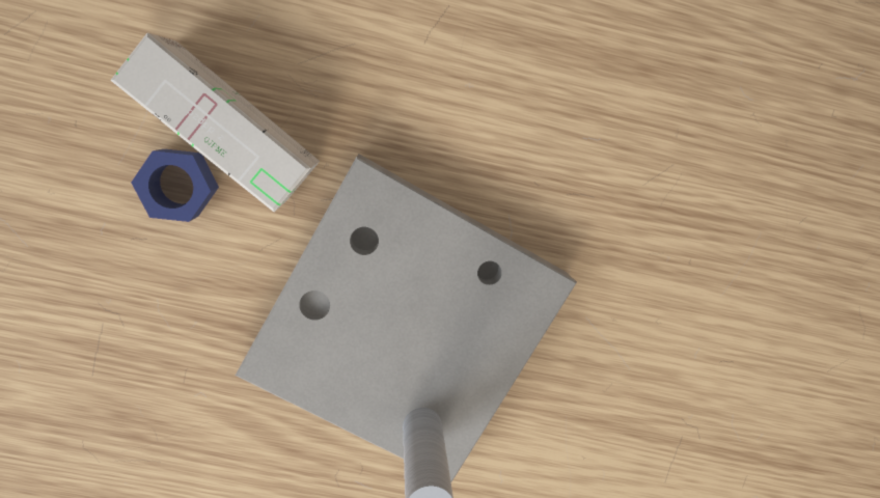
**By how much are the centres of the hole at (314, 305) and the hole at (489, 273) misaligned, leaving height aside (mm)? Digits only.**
53

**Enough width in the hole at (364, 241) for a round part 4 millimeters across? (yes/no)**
Yes

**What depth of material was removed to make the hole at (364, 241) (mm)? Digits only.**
7

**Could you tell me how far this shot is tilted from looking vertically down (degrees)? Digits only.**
12

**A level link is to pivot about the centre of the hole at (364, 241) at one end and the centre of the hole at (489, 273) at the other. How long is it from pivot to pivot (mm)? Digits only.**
38

